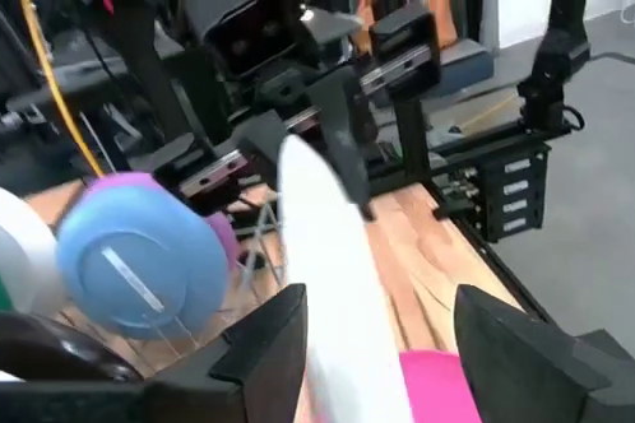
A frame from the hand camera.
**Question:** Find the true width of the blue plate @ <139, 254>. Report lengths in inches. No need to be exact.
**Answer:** 7 in

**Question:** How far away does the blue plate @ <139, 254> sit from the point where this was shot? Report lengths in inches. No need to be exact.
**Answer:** 17 in

